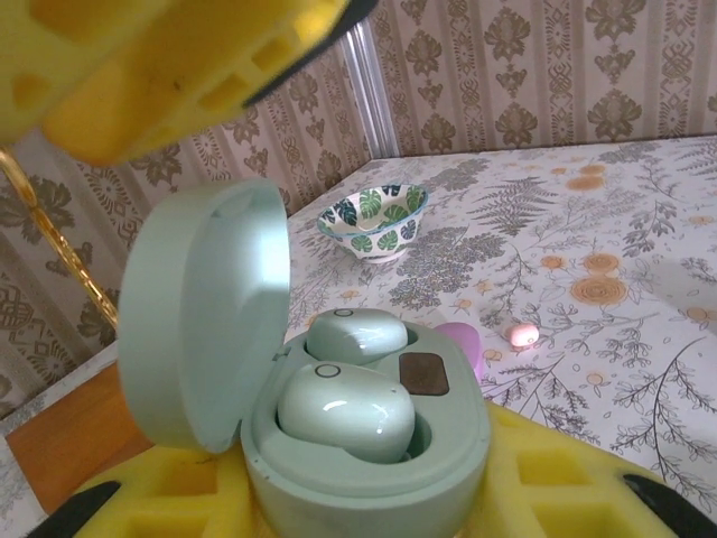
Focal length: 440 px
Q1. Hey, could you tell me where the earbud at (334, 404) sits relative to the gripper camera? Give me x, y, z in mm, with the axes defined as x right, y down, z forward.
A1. (-4, 19, 63)

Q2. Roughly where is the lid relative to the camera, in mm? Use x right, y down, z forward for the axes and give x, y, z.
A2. (-24, 2, 65)

